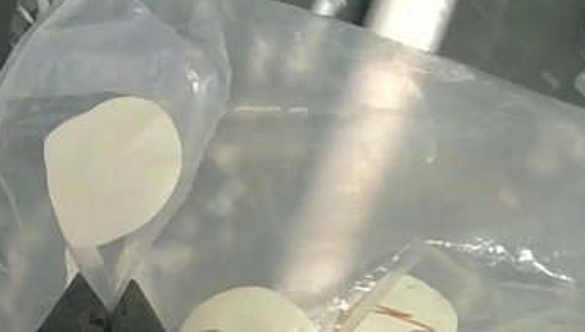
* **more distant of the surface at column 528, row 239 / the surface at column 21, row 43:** The surface at column 528, row 239.
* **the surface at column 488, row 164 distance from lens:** 307 millimetres.
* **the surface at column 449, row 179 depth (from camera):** 301 millimetres.
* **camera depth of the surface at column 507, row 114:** 313 millimetres.
